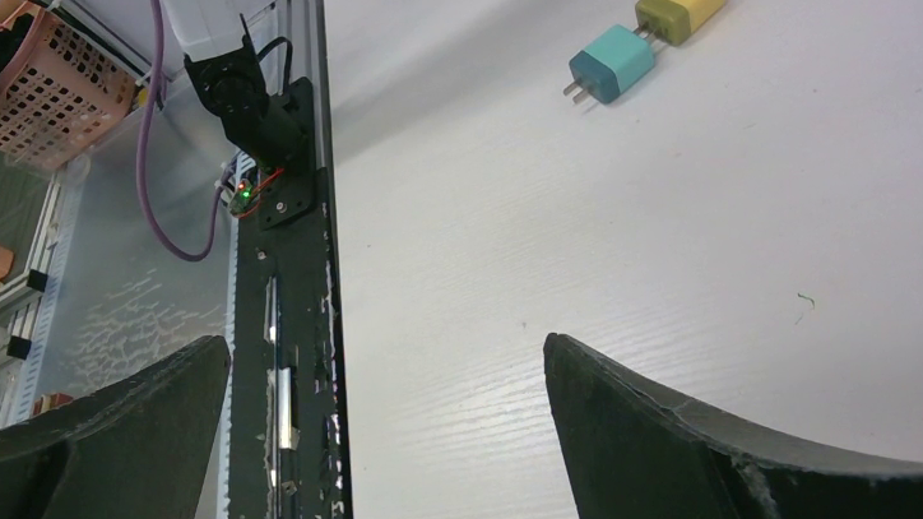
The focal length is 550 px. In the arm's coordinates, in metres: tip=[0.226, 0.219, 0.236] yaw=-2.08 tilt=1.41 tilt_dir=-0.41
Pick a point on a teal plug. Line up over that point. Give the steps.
Teal plug: at (611, 64)
Where the gripper would land: (580, 471)
Offset right in the image ≈ 0.072 m
Offset up in the image ≈ 0.273 m
Image right, in the arm's axes = (cos(yaw), sin(yaw)) = (cos(-2.08), sin(-2.08)) = (-0.487, -0.873)
Image up, in the arm's axes = (-sin(yaw), cos(yaw)) = (0.873, -0.487)
Move = offset right · image right + offset up · image up = 0.072 · (-0.487, -0.873) + 0.273 · (0.873, -0.487) = (0.203, -0.196) m
Target = tip + move = (0.226, 0.219) + (0.203, -0.196) = (0.429, 0.023) m
Distance to move = √(0.203² + (-0.196)²) = 0.282 m
Lined up before moving (within 0.02 m)? 0.282 ≥ 0.02, so no
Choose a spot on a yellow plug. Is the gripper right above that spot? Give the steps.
Yellow plug: at (678, 5)
Where the gripper would land: (580, 471)
Offset right in the image ≈ 0.124 m
Offset up in the image ≈ 0.299 m
Image right, in the arm's axes = (cos(yaw), sin(yaw)) = (cos(-2.08), sin(-2.08)) = (-0.487, -0.873)
Image up, in the arm's axes = (-sin(yaw), cos(yaw)) = (0.873, -0.487)
Move = offset right · image right + offset up · image up = 0.124 · (-0.487, -0.873) + 0.299 · (0.873, -0.487) = (0.201, -0.254) m
Target = tip + move = (0.226, 0.219) + (0.201, -0.254) = (0.427, -0.035) m
Distance to move = √(0.201² + (-0.254)²) = 0.324 m
Lined up (within 0.02 m)? 0.324 ≥ 0.02, so no
